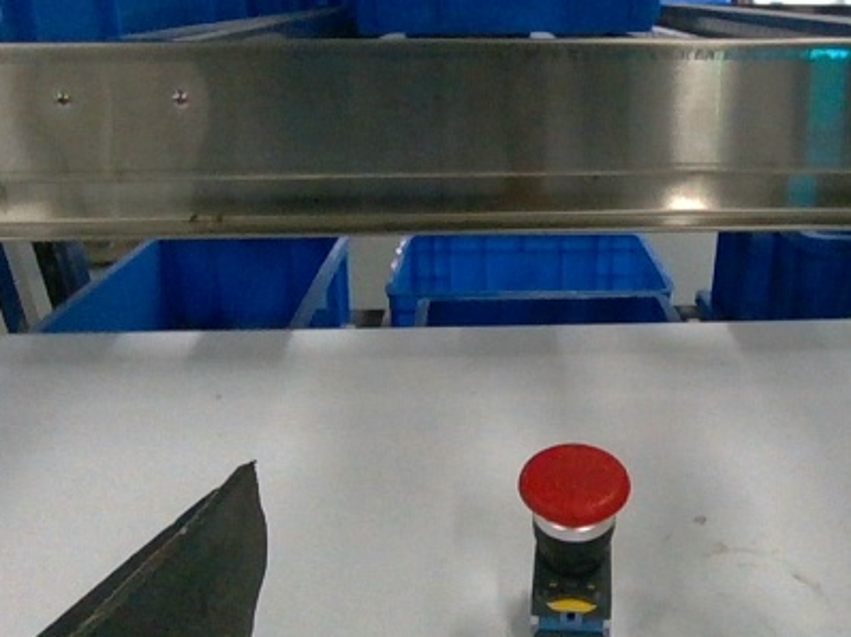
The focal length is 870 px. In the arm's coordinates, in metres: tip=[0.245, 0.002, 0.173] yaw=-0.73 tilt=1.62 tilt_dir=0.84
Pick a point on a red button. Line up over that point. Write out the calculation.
Red button: at (571, 546)
Spot straight below the gripper: below the image
Error right in the image ≈ 0.004 m
Error up in the image ≈ 0.145 m
Image right, in the arm's axes = (cos(yaw), sin(yaw)) = (cos(-0.73), sin(-0.73)) = (0.745, -0.667)
Image up, in the arm's axes = (-sin(yaw), cos(yaw)) = (0.667, 0.745)
Move = error right · image right + error up · image up = 0.004 · (0.745, -0.667) + 0.145 · (0.667, 0.745) = (0.100, 0.105) m
Goal = tip + move = (0.245, 0.002) + (0.100, 0.105) = (0.345, 0.107) m
Distance to move = √(0.100² + 0.105²) = 0.145 m
Lined up already (within 0.02 m)? 0.145 ≥ 0.02, so no
